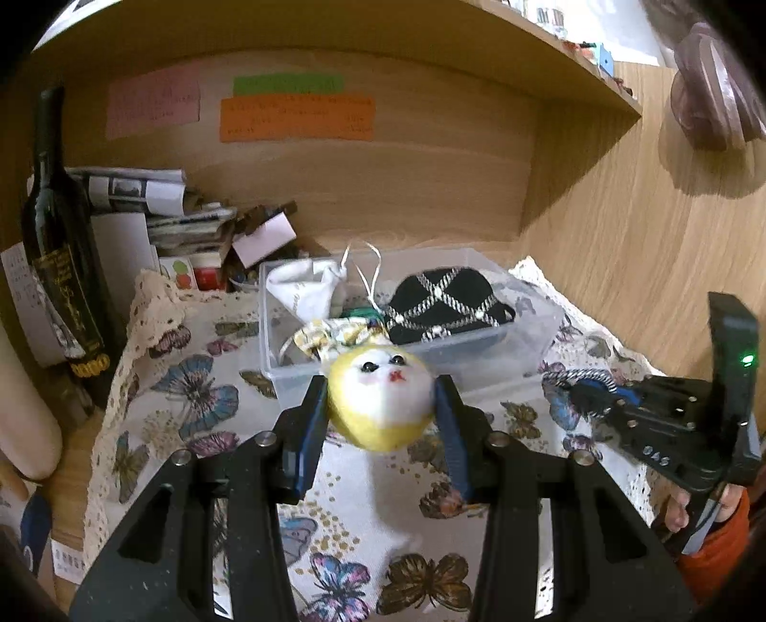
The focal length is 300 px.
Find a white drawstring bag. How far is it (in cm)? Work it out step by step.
Location: (302, 287)
Opposite edges: (269, 293), (335, 290)
Apparent size = √((335 − 269)² + (293 − 290)²) = 66 px
True size ≈ 5.7 cm
Distance = focal length × true size / apparent size = 300 × 5.7 / 66 = 25.9 cm
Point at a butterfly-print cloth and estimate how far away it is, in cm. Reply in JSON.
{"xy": [201, 412], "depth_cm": 20.2}
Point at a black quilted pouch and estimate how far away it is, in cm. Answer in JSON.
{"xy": [445, 302], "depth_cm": 26.6}
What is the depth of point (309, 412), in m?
0.092
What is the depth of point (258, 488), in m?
0.056
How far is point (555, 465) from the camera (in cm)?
6.7
